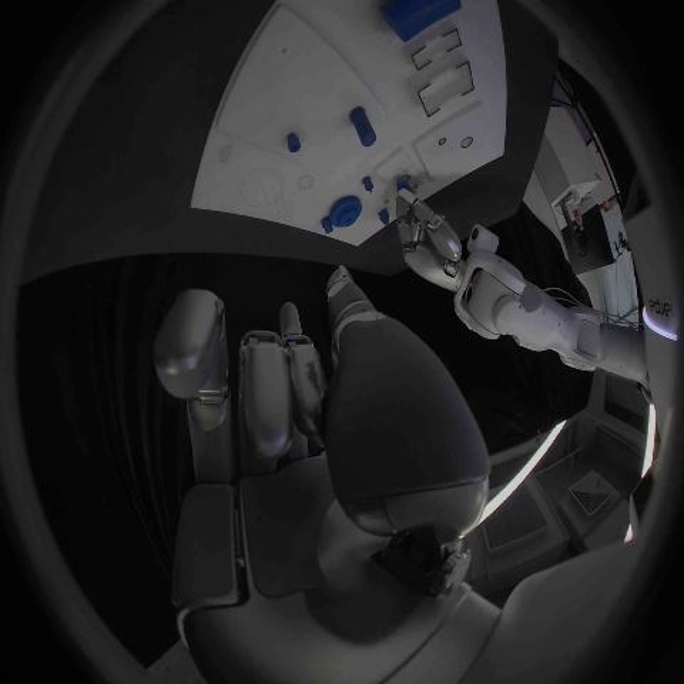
Which of the two, the point at x=234, y=168 or the point at x=498, y=425, is further from the camera?
A: the point at x=498, y=425
B: the point at x=234, y=168

A

Which of the two, the point at x=220, y=224 or the point at x=194, y=164, is further from the camera?
A: the point at x=220, y=224
B: the point at x=194, y=164

A

Which of the two, the point at x=327, y=248 or the point at x=261, y=147, is further from the camera?
A: the point at x=261, y=147
B: the point at x=327, y=248

B

need distance the point at x=234, y=168 to the point at x=327, y=248
A: 48.0cm
B: 30.5cm

B

Let me know the depth of the point at x=334, y=131.
A: 16.3cm
B: 24.4cm
C: 10.9cm

A

